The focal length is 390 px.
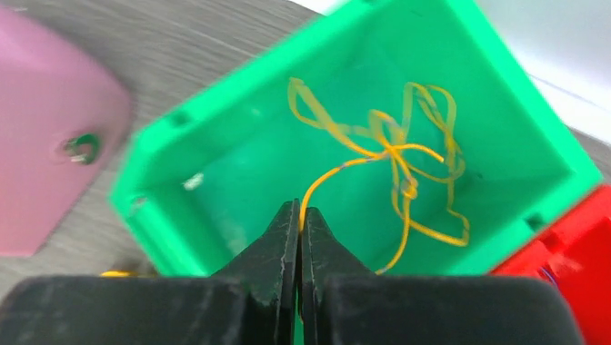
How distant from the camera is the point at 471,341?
0.102 feet

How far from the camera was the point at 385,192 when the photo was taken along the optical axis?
0.229 meters

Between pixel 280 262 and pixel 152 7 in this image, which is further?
pixel 152 7

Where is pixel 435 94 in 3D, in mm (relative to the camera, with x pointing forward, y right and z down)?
(210, 70, -42)

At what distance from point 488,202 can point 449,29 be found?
3.31 inches

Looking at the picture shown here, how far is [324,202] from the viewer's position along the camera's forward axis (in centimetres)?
22.7

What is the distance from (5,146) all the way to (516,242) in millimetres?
205

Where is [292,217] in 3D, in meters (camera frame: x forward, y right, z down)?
(0.127, -0.004, 0.014)

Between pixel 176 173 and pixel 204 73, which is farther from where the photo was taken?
pixel 204 73

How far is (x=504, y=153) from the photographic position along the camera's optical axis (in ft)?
0.622

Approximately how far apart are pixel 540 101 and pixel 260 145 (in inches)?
5.51

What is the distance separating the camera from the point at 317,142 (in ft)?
0.750

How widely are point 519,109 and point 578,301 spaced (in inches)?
4.74

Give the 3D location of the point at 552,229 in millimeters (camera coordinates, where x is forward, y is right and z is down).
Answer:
(155, 98, 23)

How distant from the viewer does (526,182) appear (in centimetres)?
18.2

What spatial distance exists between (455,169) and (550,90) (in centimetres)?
8.9

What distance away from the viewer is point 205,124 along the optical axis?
15.4 centimetres

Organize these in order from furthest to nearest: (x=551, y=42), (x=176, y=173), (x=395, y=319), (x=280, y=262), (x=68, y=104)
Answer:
(x=551, y=42) > (x=176, y=173) > (x=68, y=104) > (x=280, y=262) > (x=395, y=319)

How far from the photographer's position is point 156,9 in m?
0.229

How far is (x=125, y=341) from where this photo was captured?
31 mm

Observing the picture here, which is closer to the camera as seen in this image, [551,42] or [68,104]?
[68,104]

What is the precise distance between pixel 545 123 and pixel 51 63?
203 mm

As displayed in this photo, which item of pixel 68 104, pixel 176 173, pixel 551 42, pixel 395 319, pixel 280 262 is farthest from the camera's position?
pixel 551 42
